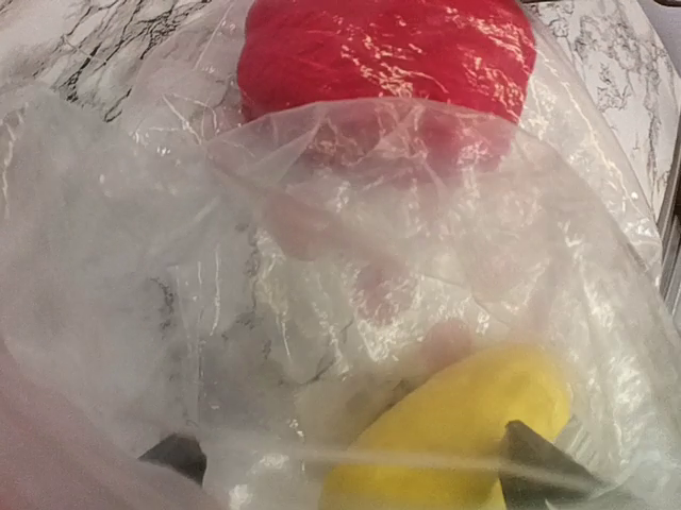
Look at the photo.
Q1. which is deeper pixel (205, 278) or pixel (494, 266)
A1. pixel (494, 266)

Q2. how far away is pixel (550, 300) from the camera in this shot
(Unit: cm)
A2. approximately 16.9cm

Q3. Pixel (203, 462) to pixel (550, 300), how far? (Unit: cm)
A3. approximately 17.5cm

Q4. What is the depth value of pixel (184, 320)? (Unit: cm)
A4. approximately 11.4cm

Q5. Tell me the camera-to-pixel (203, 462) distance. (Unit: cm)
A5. approximately 9.4cm

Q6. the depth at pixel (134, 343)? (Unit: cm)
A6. approximately 10.7cm

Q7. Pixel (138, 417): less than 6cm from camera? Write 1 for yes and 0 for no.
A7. 0

